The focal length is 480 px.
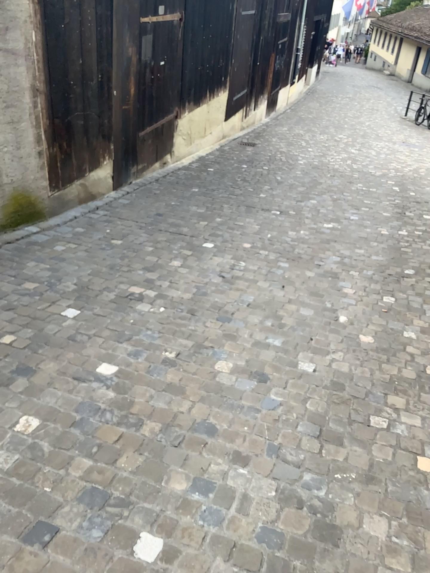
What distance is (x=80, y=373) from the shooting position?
2379 mm

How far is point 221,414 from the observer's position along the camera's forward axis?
2205 mm

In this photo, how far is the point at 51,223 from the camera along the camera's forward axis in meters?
4.51

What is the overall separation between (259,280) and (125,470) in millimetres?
2171

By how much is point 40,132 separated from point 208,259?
178 cm

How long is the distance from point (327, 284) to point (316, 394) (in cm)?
151

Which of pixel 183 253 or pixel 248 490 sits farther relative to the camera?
pixel 183 253

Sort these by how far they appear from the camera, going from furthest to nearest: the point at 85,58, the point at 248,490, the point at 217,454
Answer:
the point at 85,58, the point at 217,454, the point at 248,490

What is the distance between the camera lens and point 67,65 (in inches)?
166

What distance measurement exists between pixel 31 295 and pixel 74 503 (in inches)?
68.8

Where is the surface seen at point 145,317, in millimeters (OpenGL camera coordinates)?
(-426, -233, -2986)

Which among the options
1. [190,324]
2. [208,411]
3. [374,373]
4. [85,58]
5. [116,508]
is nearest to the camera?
[116,508]

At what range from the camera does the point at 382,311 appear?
338 centimetres

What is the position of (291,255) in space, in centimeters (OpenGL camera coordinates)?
(69, 23, -432)

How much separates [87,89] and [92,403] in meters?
3.47

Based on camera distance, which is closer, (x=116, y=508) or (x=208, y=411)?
(x=116, y=508)

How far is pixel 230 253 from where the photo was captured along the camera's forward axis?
4.24m

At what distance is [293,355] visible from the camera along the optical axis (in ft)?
8.99

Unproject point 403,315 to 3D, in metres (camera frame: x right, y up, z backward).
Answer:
(1.31, -0.24, -3.32)

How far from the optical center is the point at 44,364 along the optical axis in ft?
7.94

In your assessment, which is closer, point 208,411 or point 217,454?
point 217,454

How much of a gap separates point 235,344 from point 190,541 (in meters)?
1.32

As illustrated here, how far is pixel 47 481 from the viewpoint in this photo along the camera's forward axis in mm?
1749
